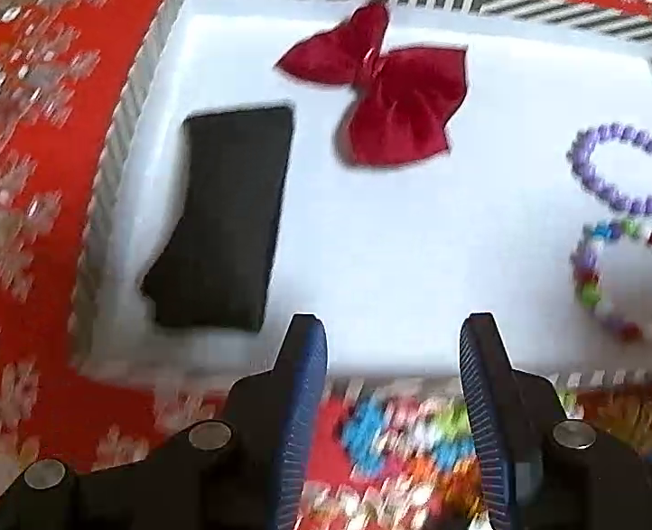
Is the spot at pixel <606, 388> nearer the camera than the spot at pixel <93, 165>, or is it the reverse?
spot at pixel <606, 388>
the camera and the spot at pixel <234, 340> less than 0.1 m apart?
No.
At what distance from the camera does the spot at pixel <164, 269> appear? In metres, please. A rough figure will do.
0.22
Distance of the spot at pixel <43, 449> from the lens? In metres, please. A rough figure will do.
0.21
Please tell me the depth of the spot at pixel <377, 11> as seen from the camera. In metres, please. A rough figure will do.
0.28
Let me know the depth of the spot at pixel <318, 450>. In metres, please. A rough figure will do.
0.22
Now find how far the spot at pixel <93, 165> is from the spot at pixel <377, 11>. In metres, please. A rough figure will do.
0.18
